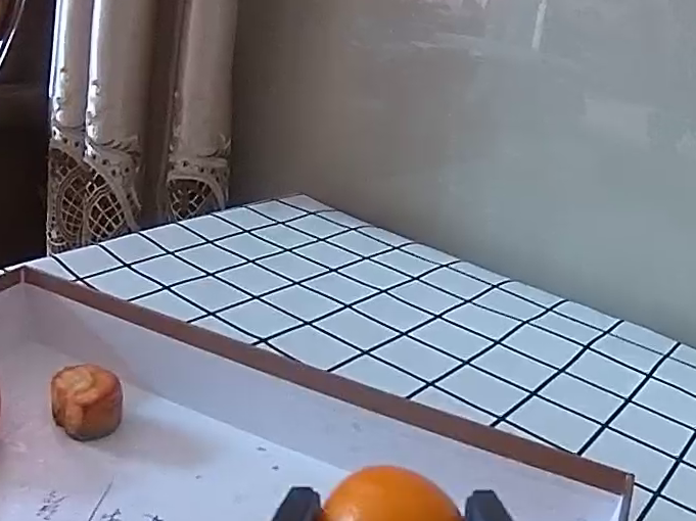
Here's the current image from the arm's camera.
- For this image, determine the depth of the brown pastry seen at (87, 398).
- 33.4cm
